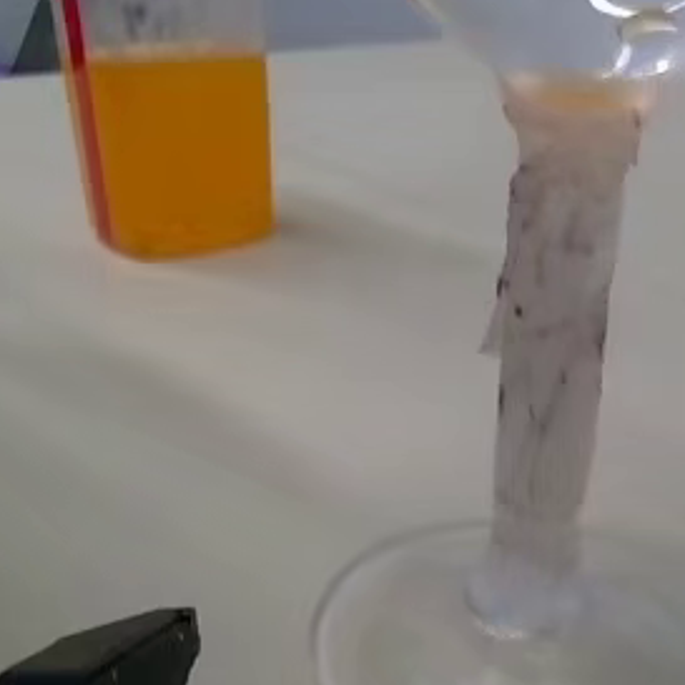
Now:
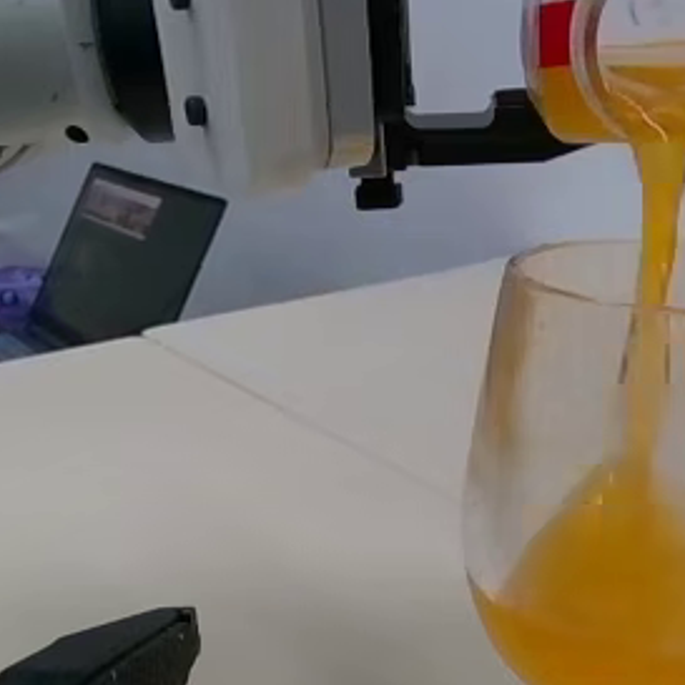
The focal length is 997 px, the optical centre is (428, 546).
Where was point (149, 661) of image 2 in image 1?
on the gripper
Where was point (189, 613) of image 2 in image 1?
on the gripper
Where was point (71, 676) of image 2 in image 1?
on the gripper
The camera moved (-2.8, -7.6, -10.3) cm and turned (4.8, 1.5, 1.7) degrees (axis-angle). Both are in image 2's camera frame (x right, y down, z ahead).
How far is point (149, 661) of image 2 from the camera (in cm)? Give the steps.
In image 1: it moves with the camera, so can't triangulate
Estimated depth ≈ 8.9 cm
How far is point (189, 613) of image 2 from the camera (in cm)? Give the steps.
In image 1: it moves with the camera, so can't triangulate
Estimated depth ≈ 10.2 cm
